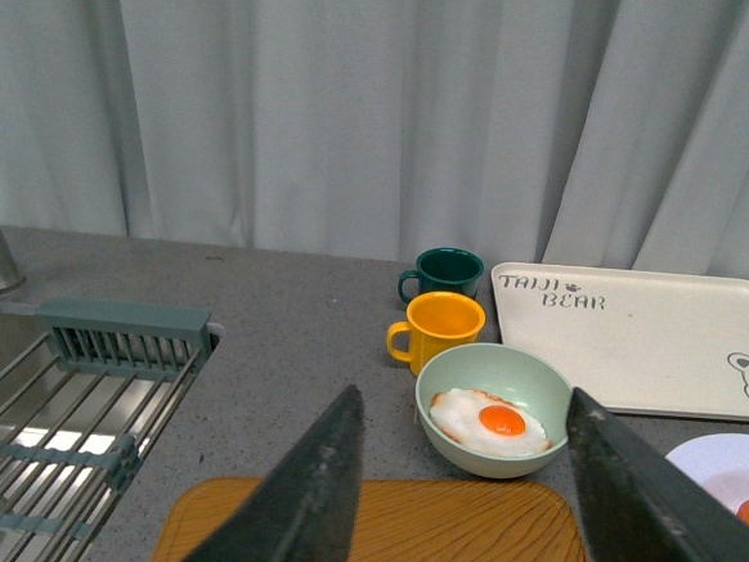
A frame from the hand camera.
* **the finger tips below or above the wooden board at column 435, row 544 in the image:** above
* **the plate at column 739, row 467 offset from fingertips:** 261 millimetres to the right, 252 millimetres down, 218 millimetres forward
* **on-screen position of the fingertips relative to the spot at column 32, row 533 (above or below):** above
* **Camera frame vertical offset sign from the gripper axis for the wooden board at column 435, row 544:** down
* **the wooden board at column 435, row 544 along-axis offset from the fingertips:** 149 millimetres
